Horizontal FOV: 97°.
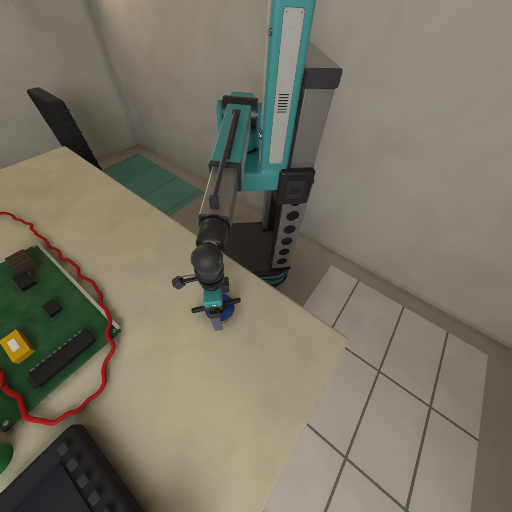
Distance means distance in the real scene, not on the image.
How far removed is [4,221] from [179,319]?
0.960 m

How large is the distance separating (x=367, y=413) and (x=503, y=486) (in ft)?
2.165

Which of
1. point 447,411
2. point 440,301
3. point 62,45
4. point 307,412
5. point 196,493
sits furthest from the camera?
point 62,45

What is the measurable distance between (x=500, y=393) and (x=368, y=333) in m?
0.781

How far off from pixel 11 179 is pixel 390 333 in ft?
7.886

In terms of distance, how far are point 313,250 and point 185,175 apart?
1.628m

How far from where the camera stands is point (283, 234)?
1.209 m

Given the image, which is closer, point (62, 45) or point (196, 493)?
point (196, 493)

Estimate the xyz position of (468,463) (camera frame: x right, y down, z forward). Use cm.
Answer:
(108.1, 105.5, 114.7)

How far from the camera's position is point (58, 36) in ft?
6.157

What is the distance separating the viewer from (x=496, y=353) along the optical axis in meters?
1.488

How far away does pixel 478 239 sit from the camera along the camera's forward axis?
4.035 feet

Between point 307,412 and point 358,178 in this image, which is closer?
point 307,412

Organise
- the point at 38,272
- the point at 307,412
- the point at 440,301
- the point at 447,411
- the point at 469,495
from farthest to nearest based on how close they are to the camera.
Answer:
the point at 440,301, the point at 447,411, the point at 469,495, the point at 38,272, the point at 307,412

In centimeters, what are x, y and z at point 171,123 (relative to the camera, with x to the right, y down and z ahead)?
(-82.8, -129.9, 221.2)

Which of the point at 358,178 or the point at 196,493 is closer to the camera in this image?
the point at 196,493

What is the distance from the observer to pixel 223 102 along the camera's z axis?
2.792 feet

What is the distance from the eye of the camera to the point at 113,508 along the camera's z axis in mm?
472

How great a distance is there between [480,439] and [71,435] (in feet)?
6.110

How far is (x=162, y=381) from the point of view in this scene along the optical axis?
661mm

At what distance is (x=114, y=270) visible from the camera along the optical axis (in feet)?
2.882

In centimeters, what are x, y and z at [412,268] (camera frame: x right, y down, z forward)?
(110.1, 8.8, 158.7)

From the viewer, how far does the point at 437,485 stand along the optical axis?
3.586 ft
